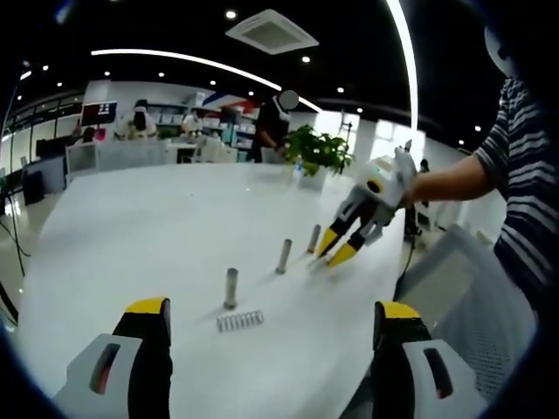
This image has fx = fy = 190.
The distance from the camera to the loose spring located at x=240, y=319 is 188 mm.
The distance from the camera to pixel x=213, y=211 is 460 mm.
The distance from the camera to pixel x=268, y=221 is 469 mm.
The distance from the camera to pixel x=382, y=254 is 400 mm.
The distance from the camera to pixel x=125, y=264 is 211 mm.
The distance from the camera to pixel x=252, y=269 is 284 mm.
